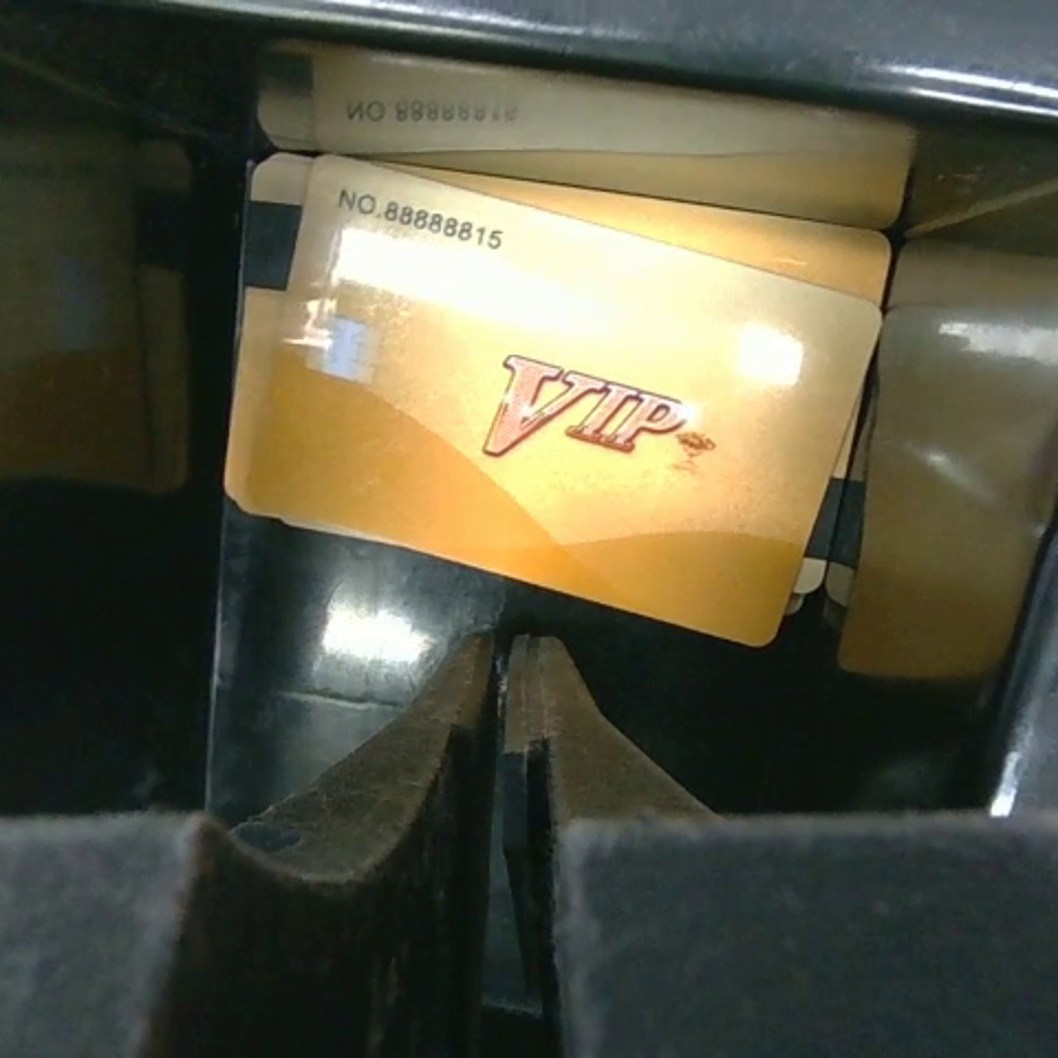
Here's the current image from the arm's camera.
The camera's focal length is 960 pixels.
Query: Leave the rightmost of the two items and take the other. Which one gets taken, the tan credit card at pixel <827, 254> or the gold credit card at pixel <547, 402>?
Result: The gold credit card.
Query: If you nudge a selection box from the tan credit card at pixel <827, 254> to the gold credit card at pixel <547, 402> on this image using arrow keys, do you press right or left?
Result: Left.
